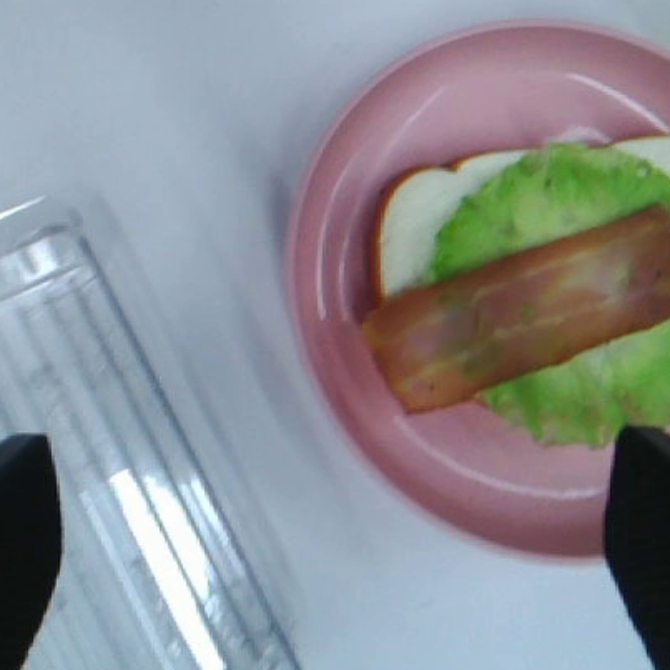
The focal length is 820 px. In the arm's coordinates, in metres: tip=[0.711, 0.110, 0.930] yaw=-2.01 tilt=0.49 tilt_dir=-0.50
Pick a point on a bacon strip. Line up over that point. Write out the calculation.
Bacon strip: pixel (522, 313)
Where the gripper would land: (302, 415)
Error right in the picture ≈ 0.079 m
Error up in the picture ≈ 0.039 m
Picture right, in the arm's axes = (cos(yaw), sin(yaw)) = (cos(-2.01), sin(-2.01)) = (-0.425, -0.905)
Picture up, in the arm's axes = (-sin(yaw), cos(yaw)) = (0.905, -0.425)
Move = error right × picture right + error up × picture up = 0.079 × (-0.425, -0.905) + 0.039 × (0.905, -0.425) = (0.002, -0.088) m
Target = tip + move = (0.711, 0.110) + (0.002, -0.088) = (0.713, 0.022) m
Distance to move = √(0.002² + (-0.088)²) = 0.088 m
Lined up before moving (within 0.02 m)? 0.088 ≥ 0.02, so no
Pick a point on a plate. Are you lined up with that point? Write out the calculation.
Plate: pixel (519, 83)
Where the gripper would land: (302, 415)
Error right in the picture ≈ 0.086 m
Error up in the picture ≈ 0.137 m
Picture right, in the arm's axes = (cos(yaw), sin(yaw)) = (cos(-2.01), sin(-2.01)) = (-0.425, -0.905)
Picture up, in the arm's axes = (-sin(yaw), cos(yaw)) = (0.905, -0.425)
Move = error right × picture right + error up × picture up = 0.086 × (-0.425, -0.905) + 0.137 × (0.905, -0.425) = (0.087, -0.136) m
Target = tip + move = (0.711, 0.110) + (0.087, -0.136) = (0.798, -0.026) m
Distance to move = √(0.087² + (-0.136)²) = 0.161 m
Lined up (within 0.02 m)? 0.161 ≥ 0.02, so no
